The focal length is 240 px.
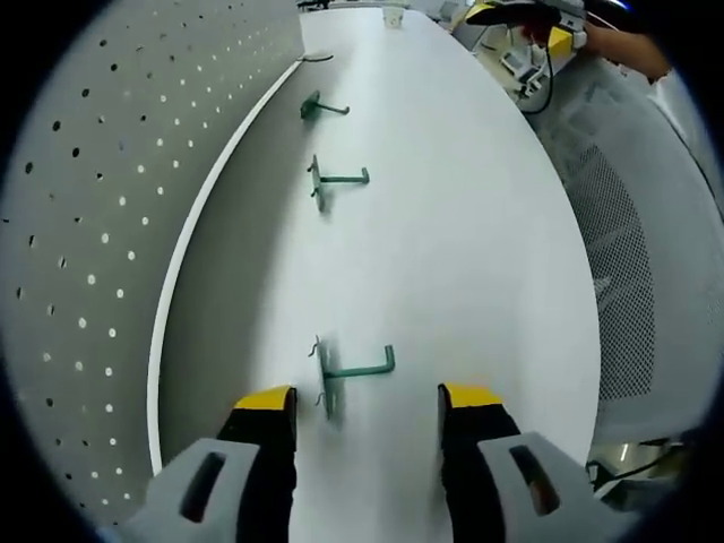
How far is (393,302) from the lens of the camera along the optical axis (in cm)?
13.9

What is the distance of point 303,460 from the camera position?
0.347ft

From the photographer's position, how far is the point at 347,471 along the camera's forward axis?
10.4cm

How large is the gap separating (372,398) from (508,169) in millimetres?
223

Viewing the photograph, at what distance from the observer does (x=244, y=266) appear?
0.15 meters

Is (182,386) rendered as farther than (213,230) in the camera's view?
No

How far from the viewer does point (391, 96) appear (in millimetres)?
222

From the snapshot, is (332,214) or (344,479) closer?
(344,479)

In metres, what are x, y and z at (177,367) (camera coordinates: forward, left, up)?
(0.122, 0.134, -0.065)

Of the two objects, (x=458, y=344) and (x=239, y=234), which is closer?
(x=458, y=344)

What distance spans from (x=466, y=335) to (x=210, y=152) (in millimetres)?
253

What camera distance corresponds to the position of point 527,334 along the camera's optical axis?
130mm

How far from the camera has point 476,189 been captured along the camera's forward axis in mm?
170

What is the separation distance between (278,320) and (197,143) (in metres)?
0.17

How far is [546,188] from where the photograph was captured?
176 mm

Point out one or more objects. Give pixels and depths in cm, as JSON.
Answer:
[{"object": "table", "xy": [475, 226], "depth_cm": 15.7}]

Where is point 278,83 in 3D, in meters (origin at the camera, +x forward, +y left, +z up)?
(0.245, 0.125, 0.279)

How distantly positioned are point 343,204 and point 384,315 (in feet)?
0.27
